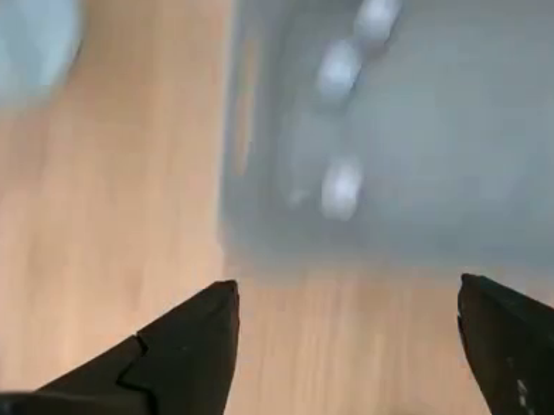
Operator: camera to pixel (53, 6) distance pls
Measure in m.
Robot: 0.250 m
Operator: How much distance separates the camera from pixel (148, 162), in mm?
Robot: 254 mm
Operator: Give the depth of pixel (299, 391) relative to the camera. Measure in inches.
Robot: 9.9 in
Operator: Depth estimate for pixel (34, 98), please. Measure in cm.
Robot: 26.2 cm
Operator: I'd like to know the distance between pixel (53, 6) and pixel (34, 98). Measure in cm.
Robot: 5.0 cm
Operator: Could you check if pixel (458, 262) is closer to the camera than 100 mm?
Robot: nope
